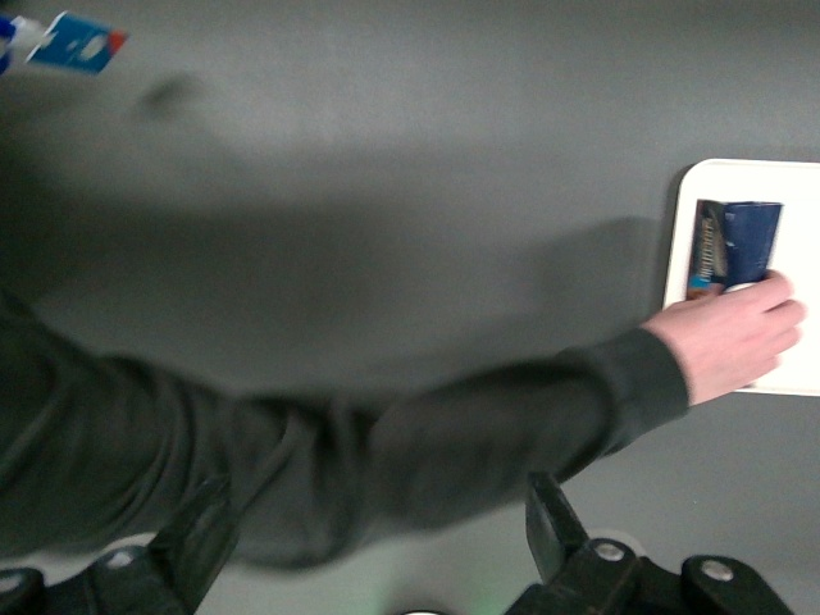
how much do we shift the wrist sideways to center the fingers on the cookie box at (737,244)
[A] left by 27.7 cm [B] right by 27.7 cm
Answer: B
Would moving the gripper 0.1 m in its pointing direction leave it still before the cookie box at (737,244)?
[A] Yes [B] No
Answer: A
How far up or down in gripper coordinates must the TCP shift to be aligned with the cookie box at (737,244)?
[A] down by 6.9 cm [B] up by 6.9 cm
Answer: B
